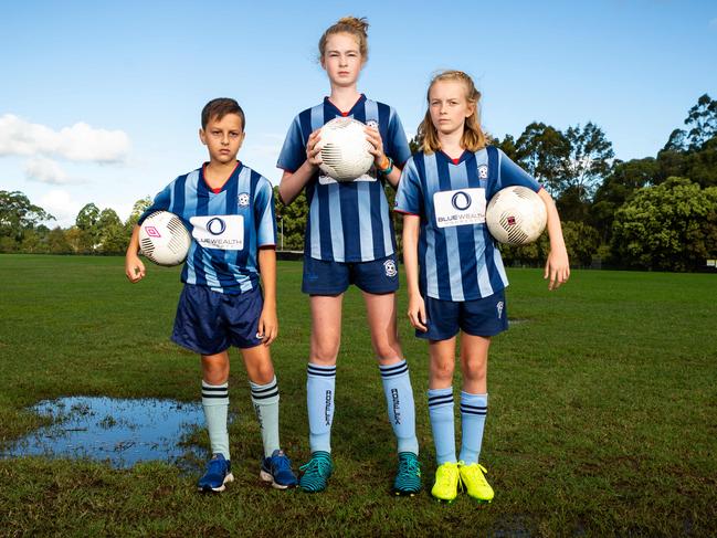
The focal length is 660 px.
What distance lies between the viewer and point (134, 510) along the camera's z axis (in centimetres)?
324

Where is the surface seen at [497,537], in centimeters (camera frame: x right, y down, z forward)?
(63, 121, 298)

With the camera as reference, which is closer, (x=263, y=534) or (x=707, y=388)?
(x=263, y=534)

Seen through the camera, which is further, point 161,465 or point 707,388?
point 707,388

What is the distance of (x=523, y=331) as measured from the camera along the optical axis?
10.8 metres

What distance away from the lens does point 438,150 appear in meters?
3.59

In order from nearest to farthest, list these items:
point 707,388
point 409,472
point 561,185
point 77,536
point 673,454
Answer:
point 77,536, point 409,472, point 673,454, point 707,388, point 561,185

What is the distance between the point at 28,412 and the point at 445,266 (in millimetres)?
3759

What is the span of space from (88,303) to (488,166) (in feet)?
45.9

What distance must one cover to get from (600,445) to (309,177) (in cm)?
271

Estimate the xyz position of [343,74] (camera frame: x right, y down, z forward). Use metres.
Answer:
(-0.08, -1.07, 3.61)

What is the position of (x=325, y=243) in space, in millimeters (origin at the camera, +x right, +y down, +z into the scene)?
(-183, -141, 3641)

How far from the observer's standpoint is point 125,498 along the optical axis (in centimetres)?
339

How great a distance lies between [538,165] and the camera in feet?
222

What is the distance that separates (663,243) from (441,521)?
50714 mm

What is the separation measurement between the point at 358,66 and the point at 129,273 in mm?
1718

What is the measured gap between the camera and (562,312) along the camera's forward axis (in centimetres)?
1425

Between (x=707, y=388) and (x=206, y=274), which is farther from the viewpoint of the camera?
(x=707, y=388)

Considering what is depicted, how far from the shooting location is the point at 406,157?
12.5 feet

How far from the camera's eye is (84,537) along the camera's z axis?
2943 millimetres

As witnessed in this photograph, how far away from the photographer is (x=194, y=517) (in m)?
3.16

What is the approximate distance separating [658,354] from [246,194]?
699cm

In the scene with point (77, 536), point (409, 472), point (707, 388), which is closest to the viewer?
point (77, 536)
